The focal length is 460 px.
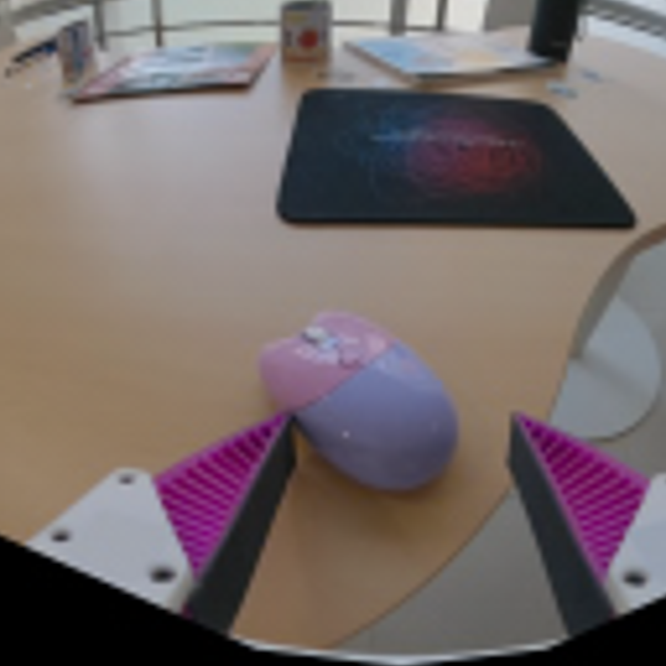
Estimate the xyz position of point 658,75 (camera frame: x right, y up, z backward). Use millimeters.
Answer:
(644, 496, -626)

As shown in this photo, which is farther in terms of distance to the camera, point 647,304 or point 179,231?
point 647,304

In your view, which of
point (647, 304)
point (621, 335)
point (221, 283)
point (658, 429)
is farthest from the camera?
point (647, 304)

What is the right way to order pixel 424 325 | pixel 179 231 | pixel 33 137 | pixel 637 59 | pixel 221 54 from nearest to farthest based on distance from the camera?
pixel 424 325
pixel 179 231
pixel 33 137
pixel 221 54
pixel 637 59

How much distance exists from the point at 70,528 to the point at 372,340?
0.153 meters

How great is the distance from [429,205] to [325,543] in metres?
0.243

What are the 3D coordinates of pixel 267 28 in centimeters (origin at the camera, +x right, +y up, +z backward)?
(-33.3, 129.5, -165.3)

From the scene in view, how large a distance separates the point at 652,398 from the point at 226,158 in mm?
1224

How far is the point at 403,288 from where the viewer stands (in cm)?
27.1

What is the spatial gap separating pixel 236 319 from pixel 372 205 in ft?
0.440

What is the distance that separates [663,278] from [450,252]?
5.005 ft

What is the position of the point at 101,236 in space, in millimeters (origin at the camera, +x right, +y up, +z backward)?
(-178, 64, -308)

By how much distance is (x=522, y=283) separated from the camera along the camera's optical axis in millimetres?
273

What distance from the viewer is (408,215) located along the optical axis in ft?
1.026

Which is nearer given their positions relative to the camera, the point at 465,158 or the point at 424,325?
the point at 424,325

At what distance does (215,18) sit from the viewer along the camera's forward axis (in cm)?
163.5

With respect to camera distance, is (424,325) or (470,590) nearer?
(424,325)

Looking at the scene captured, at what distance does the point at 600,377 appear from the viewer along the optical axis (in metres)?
1.096

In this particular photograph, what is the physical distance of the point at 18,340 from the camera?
0.245 meters

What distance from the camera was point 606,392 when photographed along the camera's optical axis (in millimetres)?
1063

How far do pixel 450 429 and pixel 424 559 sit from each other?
0.193 ft

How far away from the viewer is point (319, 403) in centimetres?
18.5

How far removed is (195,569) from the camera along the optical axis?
8.2cm
